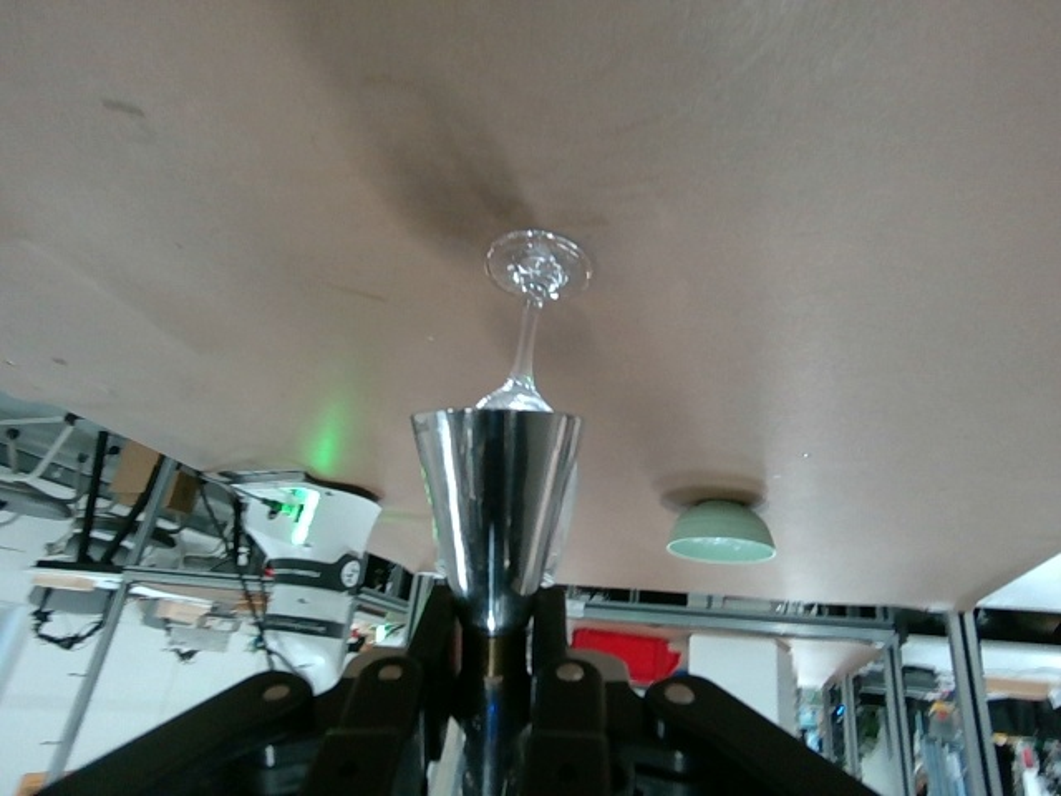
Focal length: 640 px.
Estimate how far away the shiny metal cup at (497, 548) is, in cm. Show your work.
Real size ≈ 4.8 cm
Edge pixels: (497, 410), (497, 634)
Apparent size = 634 − 410 = 224 px
Distance from the camera = focal length × real size ÷ apparent size = 640 × 4.8 ÷ 224 = 13.7 cm
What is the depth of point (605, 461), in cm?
72.3
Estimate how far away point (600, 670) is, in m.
0.123
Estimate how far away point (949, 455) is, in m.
0.605
